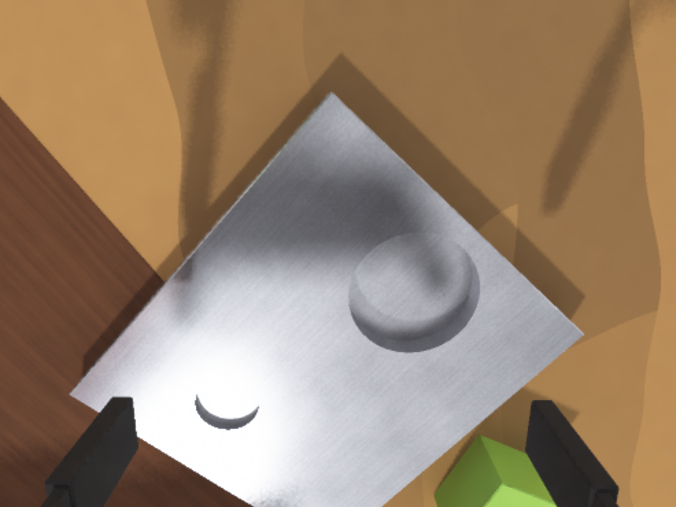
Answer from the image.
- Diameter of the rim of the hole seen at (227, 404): 0.9 in
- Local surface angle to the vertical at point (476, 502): 1°
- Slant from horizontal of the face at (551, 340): 0°
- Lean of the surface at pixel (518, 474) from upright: 0°
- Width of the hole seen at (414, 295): 1.7 in
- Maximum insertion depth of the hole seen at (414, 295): 0.3 in
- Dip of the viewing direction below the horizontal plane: 69°
